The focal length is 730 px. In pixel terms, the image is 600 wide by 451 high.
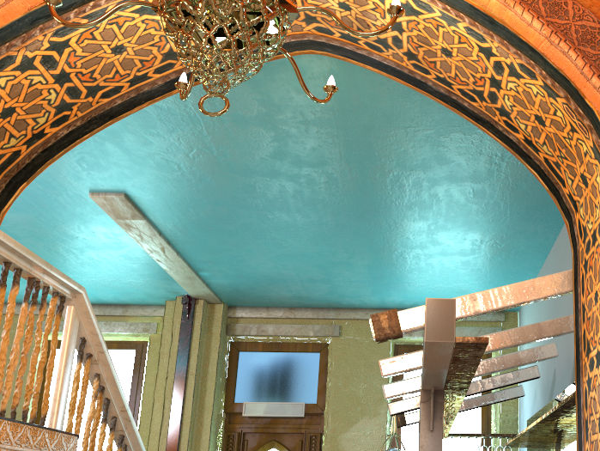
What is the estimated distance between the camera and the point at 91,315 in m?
6.28

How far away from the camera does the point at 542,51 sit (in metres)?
3.65

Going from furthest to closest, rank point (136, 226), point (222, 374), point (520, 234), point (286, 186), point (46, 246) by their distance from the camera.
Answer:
point (222, 374)
point (46, 246)
point (136, 226)
point (520, 234)
point (286, 186)

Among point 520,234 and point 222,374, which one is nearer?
point 520,234

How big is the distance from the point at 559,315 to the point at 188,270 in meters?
4.79

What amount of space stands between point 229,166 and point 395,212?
1782mm

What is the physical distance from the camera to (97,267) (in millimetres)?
10151

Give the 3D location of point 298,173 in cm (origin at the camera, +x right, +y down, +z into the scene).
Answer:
(-2, -47, 705)

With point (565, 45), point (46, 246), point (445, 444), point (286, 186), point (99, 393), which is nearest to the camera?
point (565, 45)

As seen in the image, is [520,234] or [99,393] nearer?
[99,393]

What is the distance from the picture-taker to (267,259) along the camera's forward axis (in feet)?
30.9

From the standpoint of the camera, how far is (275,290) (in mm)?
10634

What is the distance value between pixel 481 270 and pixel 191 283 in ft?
12.9

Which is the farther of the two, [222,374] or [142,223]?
[222,374]

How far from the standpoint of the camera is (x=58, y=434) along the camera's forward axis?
5.66 m

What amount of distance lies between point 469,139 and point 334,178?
146 cm

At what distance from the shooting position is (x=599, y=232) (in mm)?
3706

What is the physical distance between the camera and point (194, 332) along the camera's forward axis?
11.0 meters

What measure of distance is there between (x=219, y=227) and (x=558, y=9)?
5.36m

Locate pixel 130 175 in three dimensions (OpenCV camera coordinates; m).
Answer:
(-1.56, -0.44, 7.42)

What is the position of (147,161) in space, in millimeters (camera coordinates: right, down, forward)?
(-1345, -551, 7095)

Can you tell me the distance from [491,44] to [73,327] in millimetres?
3919

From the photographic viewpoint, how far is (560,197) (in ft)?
14.4
